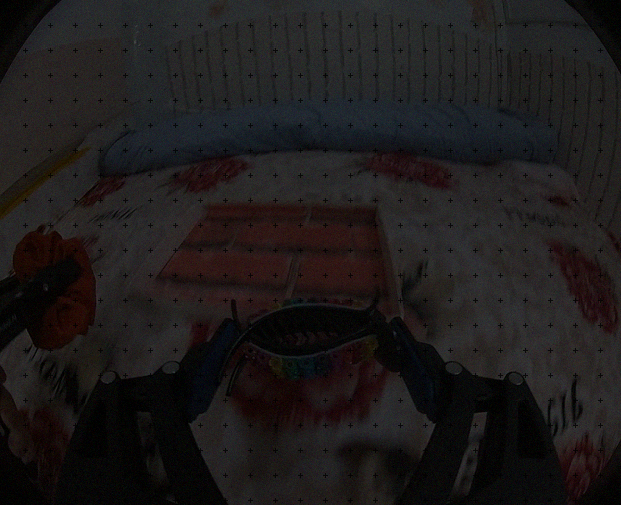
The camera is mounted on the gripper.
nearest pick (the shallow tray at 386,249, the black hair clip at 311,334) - the black hair clip
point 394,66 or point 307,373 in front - point 307,373
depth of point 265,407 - 18 centimetres
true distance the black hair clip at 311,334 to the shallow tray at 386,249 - 22 centimetres
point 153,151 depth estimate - 71 centimetres
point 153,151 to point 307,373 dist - 97 centimetres
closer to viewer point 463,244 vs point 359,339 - point 359,339
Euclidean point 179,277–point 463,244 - 44 centimetres
